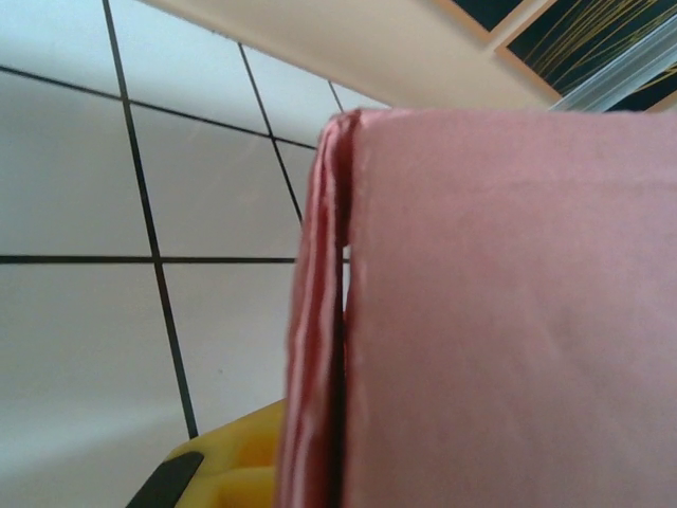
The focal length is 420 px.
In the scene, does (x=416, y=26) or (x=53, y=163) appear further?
(x=416, y=26)

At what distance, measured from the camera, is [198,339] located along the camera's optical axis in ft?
0.620

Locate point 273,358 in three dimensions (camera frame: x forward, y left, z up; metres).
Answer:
(0.209, 0.032, -0.051)

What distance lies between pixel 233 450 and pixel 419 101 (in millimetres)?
527

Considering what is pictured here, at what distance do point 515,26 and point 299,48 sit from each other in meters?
0.262

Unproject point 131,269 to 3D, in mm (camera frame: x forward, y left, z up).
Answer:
(185, 91, -6)

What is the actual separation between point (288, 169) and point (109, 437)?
197 millimetres

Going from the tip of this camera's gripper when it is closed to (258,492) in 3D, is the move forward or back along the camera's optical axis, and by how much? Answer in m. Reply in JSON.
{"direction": "back", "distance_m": 0.035}

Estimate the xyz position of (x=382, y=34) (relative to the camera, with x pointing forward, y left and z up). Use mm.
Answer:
(417, -46, 222)

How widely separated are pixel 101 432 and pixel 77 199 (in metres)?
0.100

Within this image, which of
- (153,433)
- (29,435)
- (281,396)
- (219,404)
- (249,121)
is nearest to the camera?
(29,435)

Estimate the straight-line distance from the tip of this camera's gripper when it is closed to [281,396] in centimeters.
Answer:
11.6

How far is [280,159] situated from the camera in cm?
29.4

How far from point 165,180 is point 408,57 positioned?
34.2cm

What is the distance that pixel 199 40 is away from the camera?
30.1cm

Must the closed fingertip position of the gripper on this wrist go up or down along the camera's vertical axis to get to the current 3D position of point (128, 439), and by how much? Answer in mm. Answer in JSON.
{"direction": "down", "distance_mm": 33}

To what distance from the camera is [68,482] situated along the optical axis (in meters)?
0.135

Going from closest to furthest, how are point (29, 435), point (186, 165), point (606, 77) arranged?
point (29, 435) < point (186, 165) < point (606, 77)

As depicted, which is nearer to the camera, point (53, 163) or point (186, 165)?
point (53, 163)

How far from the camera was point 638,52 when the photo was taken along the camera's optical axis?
59.0cm

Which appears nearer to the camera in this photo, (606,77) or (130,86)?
(130,86)

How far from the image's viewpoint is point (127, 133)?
0.219 m

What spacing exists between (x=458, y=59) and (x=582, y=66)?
0.761ft

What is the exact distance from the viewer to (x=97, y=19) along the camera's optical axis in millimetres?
246

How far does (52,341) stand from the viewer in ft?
0.499

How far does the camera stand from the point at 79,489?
5.37 inches

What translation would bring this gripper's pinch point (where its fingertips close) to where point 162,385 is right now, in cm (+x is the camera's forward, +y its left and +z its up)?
(7.5, 7.2, -1.8)
